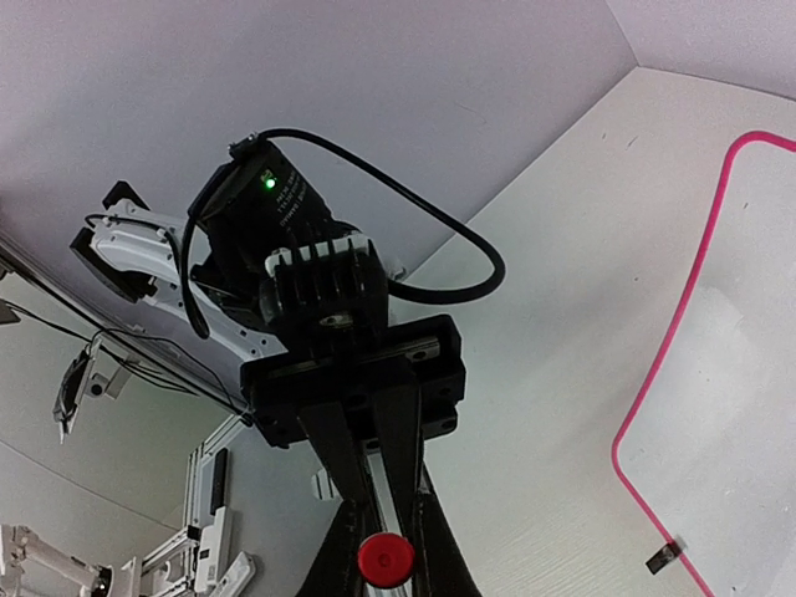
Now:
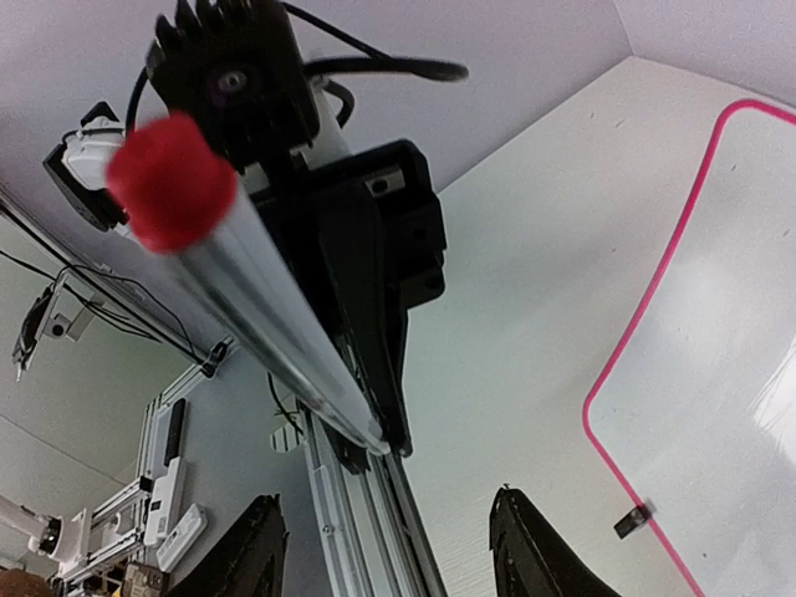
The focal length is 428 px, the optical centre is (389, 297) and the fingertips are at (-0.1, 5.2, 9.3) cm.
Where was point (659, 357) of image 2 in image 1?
[682, 398]
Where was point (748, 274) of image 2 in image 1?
[766, 312]
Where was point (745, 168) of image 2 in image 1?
[758, 205]
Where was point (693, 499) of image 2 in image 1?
[723, 534]
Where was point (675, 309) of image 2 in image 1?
[696, 349]
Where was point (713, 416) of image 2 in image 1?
[738, 454]
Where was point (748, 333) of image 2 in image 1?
[768, 374]
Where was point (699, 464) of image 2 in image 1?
[728, 501]
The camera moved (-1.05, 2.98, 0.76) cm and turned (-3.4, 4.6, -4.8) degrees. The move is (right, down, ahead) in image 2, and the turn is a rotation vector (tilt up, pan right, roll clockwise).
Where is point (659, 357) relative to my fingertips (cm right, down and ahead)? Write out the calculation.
Same point in image 1: (682, 398)
Lens distortion: too large to triangulate
Depth ≈ 25.6 cm
Right of the camera ≈ 18.8 cm
Down from the camera ≈ 4.2 cm
Offset = (right, down, depth) − fingertips = (18.8, 4.2, 25.6) − (-0.1, 5.2, 9.3) = (18.9, -1.0, 16.3) cm
Would closing now pinch that exact spot? no
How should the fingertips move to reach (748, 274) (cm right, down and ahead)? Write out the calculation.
Same point in image 1: (766, 312)
Lens distortion: too large to triangulate
Depth ≈ 19.1 cm
Right of the camera ≈ 21.1 cm
Down from the camera ≈ -1.3 cm
Offset = (right, down, depth) − fingertips = (21.1, -1.3, 19.1) − (-0.1, 5.2, 9.3) = (21.2, -6.5, 9.8) cm
Would closing now pinch that exact spot? no
